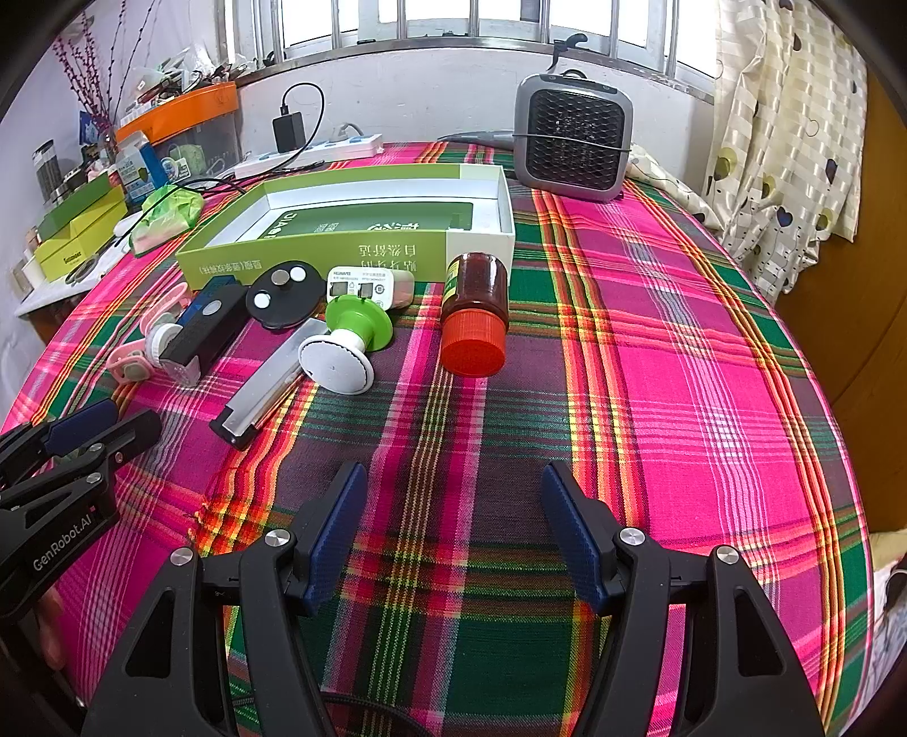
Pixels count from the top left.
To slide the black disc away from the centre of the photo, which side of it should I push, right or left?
Right
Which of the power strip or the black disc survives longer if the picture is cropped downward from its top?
The black disc
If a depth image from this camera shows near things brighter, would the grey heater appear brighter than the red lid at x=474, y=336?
No
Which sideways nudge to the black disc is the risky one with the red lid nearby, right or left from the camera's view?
Right
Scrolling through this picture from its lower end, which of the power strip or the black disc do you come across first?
The black disc
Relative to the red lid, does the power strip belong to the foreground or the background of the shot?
The background
